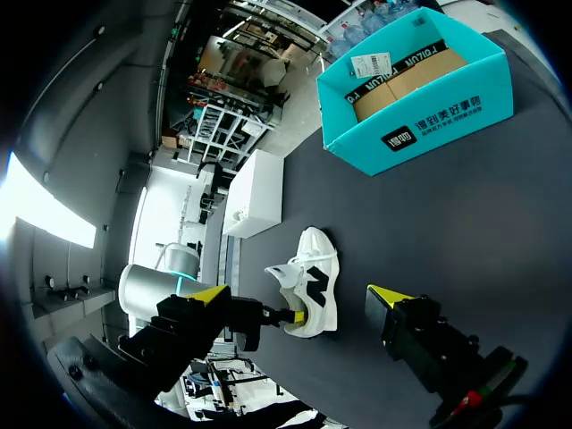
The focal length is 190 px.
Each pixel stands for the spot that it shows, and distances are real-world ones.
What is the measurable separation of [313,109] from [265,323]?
2.64 m

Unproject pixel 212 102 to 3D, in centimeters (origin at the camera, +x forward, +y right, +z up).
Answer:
(256.4, -153.3, 206.8)

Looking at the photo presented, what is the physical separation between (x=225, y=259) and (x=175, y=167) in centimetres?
400.3

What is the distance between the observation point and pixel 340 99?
0.45 metres

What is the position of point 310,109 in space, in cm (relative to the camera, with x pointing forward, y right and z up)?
(235.1, 15.7, 158.0)

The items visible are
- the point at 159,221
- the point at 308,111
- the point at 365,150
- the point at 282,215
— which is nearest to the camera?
the point at 365,150

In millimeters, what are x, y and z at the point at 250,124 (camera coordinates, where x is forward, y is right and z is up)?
(3181, -935, 1826)

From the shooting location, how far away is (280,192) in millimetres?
761

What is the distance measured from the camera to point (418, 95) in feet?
0.61

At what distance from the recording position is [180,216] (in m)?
3.70

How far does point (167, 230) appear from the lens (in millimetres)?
3542

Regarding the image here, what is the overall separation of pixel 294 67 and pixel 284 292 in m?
4.85

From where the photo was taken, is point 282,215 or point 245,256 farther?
point 245,256

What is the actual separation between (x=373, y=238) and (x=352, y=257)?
2.80 inches

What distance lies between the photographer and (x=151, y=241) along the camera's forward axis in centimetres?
331.1

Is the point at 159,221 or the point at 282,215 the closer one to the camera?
the point at 282,215

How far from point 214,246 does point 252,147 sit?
297.8 cm

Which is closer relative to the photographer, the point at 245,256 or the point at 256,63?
the point at 245,256

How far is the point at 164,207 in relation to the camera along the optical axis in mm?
3601

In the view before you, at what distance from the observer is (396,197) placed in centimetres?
36.0

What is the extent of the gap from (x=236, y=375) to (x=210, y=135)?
489.0cm

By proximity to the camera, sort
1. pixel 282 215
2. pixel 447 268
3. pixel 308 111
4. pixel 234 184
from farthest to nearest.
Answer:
pixel 308 111
pixel 234 184
pixel 282 215
pixel 447 268

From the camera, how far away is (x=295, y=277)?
41.7cm
